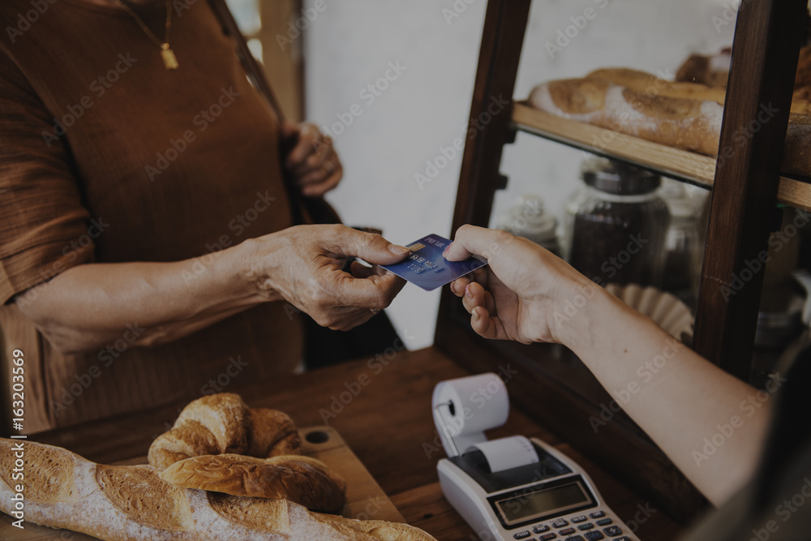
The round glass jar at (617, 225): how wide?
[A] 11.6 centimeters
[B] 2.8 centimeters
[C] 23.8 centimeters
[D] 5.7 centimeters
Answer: A
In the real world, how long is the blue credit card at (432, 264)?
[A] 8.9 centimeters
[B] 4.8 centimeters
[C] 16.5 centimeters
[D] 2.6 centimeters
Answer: A
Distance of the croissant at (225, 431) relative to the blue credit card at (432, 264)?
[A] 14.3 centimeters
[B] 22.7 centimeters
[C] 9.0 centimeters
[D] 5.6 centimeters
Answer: B
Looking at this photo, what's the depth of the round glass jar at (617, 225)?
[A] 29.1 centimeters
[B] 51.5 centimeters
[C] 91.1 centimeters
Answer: C
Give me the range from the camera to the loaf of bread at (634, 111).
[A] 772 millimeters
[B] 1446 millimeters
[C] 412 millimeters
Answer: A
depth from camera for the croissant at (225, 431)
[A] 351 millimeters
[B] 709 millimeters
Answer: B
